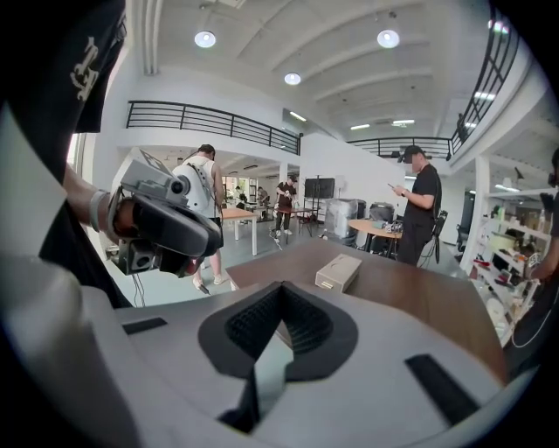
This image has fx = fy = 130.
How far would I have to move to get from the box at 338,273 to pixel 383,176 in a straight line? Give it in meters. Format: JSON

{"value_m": 4.04}

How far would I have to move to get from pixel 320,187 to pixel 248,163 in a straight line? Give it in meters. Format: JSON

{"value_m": 3.30}

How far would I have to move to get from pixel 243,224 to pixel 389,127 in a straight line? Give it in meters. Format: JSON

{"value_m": 8.97}

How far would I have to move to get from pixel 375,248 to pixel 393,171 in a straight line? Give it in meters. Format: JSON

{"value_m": 2.35}

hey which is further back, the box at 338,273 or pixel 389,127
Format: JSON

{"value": "pixel 389,127"}

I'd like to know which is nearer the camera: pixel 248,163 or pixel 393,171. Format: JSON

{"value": "pixel 393,171"}

